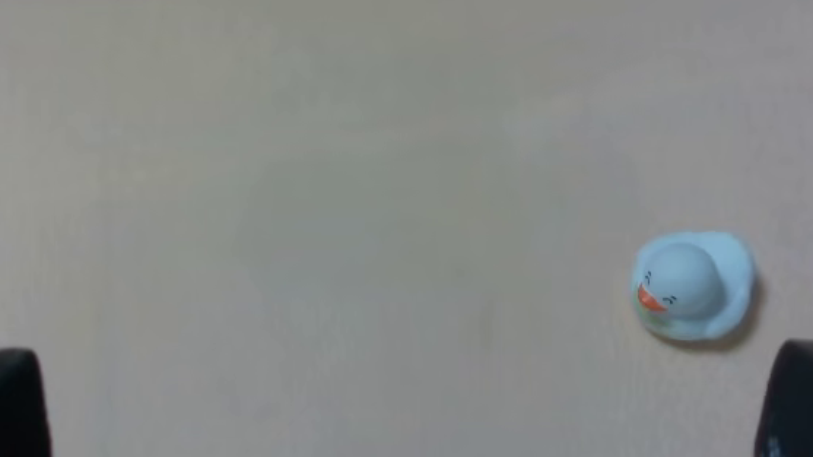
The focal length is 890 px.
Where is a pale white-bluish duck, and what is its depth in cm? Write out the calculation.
Location: (694, 276)
Endpoints: (632, 286), (753, 286)
Size in pixels = 753 − 632 = 121 px
Actual size ≈ 4.9 cm
Distance from the camera = focal length × actual size / size in pixels = 890 × 4.9 / 121 = 36.0 cm
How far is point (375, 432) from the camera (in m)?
0.356
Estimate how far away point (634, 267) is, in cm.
38.4
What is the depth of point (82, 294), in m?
0.416
